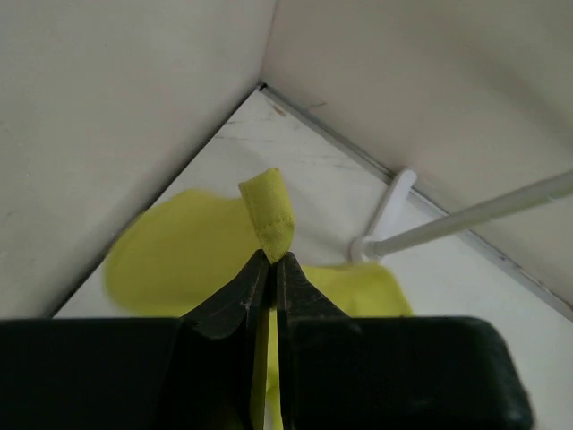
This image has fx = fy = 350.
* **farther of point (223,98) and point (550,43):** point (223,98)
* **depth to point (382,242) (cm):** 53
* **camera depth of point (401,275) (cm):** 59
